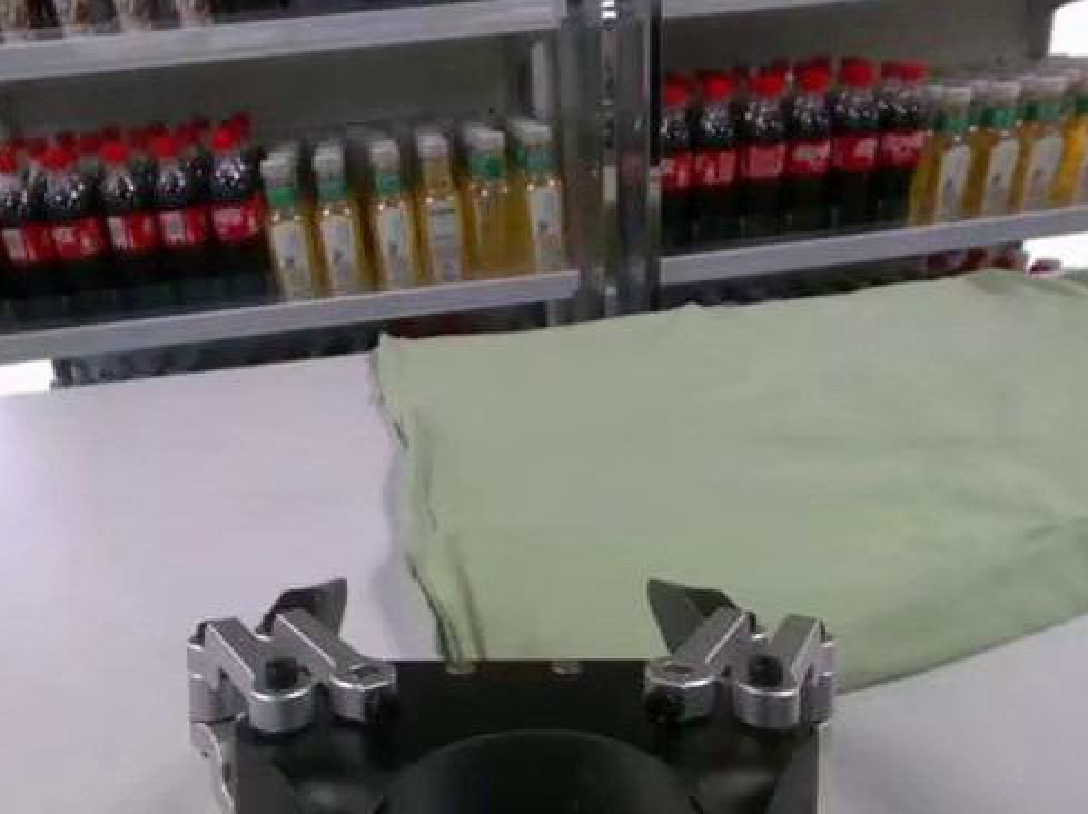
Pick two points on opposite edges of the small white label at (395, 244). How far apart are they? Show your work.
Actual size ≈ 11.0 cm
Endpoints: (390, 207), (401, 287)
Size in the image = √((401 - 390)² + (287 - 207)²) = 81 px
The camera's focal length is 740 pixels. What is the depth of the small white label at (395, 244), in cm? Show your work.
Distance = focal length · actual size / size in the image = 740 · 11.0 / 81 = 100.5 cm
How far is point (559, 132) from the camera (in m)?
1.043
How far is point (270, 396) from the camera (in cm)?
52.1
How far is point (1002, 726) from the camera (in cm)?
22.8
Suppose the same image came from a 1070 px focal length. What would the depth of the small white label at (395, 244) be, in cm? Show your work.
Distance = focal length · actual size / size in the image = 1070 · 11.0 / 81 = 145.3 cm
